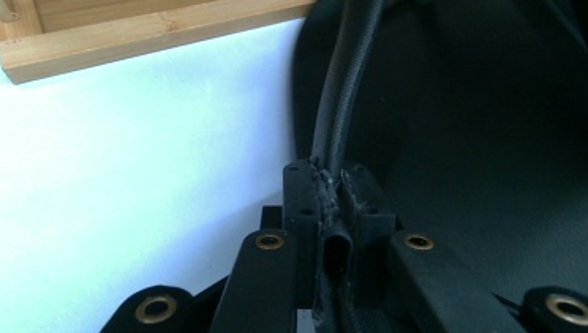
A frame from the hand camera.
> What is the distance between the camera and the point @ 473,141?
0.186 metres
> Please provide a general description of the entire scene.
A black gripper with brass-coloured rings at its joints occupies the lower part of the view, with a long, curved black piece extending upward from between its jaws. A bright white surface with a bluish tint lies to the left, and a large dark area fills the right side. Part of a light wooden object is visible at the upper left.
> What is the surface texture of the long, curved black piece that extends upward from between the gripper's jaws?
It has a fine, grainy texture.
